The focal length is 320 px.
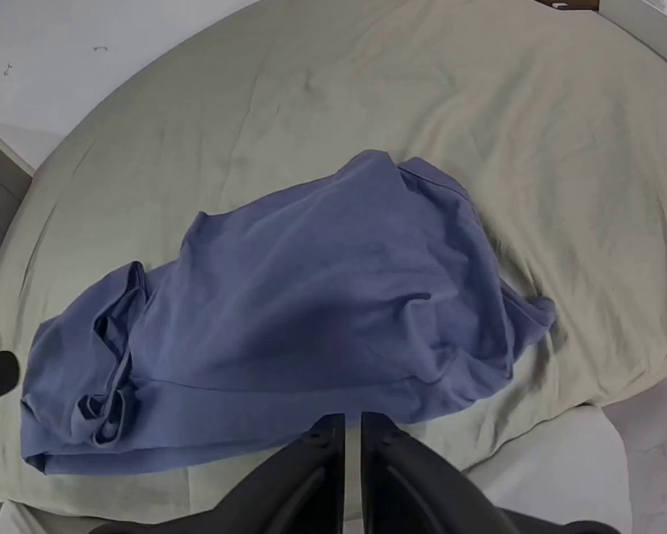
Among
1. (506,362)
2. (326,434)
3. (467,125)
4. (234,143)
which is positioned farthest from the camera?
(234,143)

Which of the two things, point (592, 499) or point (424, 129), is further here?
point (424, 129)

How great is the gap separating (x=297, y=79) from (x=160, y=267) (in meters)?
0.27

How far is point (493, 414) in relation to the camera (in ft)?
0.46

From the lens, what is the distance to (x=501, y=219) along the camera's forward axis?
186 mm

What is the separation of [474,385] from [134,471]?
0.24 m

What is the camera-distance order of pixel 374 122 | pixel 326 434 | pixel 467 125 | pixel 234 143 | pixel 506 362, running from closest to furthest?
pixel 326 434 < pixel 506 362 < pixel 467 125 < pixel 374 122 < pixel 234 143

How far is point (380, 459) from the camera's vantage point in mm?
75

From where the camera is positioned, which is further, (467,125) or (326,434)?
(467,125)

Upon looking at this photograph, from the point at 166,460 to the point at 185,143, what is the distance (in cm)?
35.6

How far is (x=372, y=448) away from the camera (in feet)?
0.26

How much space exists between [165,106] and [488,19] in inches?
21.07

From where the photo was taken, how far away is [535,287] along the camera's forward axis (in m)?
0.16

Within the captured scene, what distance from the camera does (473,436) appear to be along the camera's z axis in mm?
139

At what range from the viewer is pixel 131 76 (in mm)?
860

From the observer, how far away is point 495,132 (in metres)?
0.22

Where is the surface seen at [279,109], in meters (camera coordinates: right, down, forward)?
(-0.060, -0.174, 0.330)

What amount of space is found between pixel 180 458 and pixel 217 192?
0.750ft

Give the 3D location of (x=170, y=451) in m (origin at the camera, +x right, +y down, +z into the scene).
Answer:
(-0.109, 0.119, 0.173)

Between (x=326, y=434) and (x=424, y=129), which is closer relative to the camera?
(x=326, y=434)

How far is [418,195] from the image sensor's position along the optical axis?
19.8cm

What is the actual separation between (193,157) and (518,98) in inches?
13.55

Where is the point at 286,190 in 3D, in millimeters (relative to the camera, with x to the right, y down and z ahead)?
(-38, -62, 253)
